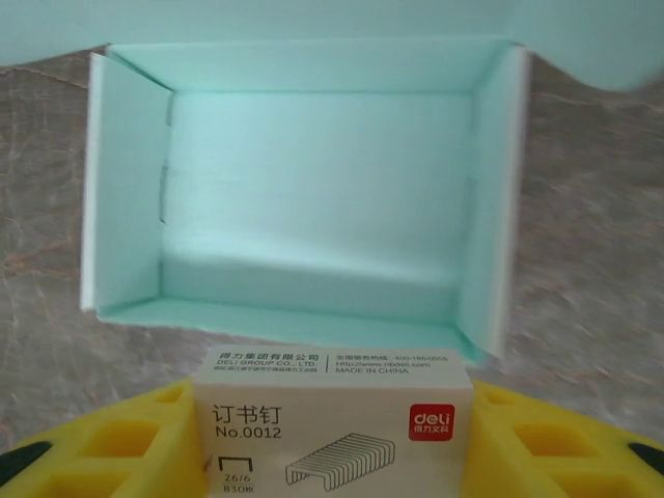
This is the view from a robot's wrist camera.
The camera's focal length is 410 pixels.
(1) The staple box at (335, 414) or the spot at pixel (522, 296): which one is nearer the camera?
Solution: staple box at (335, 414)
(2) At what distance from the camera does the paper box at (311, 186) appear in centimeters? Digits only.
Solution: 18.0
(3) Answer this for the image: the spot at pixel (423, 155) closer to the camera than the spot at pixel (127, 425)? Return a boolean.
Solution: false
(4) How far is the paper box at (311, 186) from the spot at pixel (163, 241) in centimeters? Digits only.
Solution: 7.7
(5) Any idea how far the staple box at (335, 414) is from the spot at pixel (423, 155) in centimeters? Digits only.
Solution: 12.7
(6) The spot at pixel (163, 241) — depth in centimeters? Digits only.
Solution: 19.4
